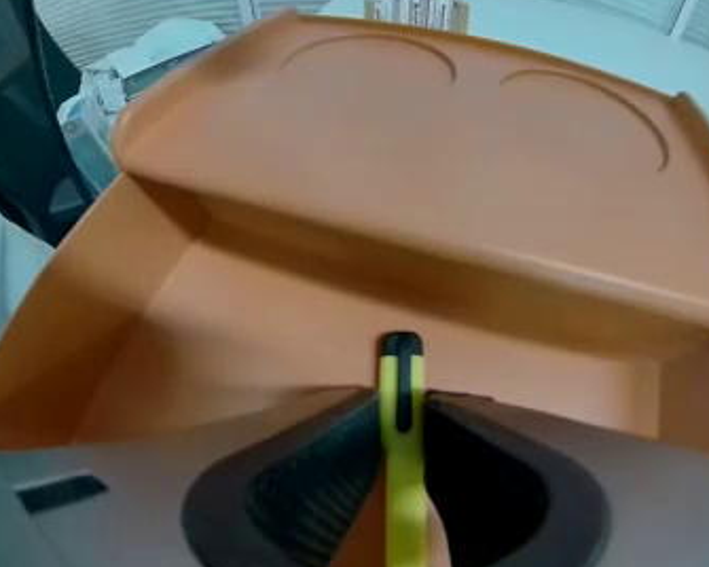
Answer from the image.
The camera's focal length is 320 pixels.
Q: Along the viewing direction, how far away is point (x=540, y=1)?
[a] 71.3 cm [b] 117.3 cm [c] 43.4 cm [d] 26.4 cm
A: [c] 43.4 cm
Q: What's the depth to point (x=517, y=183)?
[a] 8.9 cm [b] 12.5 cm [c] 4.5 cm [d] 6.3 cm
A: [a] 8.9 cm
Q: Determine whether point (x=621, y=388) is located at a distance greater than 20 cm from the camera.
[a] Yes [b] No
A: [b] No
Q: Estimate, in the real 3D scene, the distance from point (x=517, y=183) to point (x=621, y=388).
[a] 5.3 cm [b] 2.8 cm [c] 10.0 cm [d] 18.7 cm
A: [c] 10.0 cm
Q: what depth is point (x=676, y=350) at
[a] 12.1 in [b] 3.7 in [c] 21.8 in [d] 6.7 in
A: [b] 3.7 in
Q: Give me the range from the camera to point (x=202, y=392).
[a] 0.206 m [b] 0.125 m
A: [b] 0.125 m
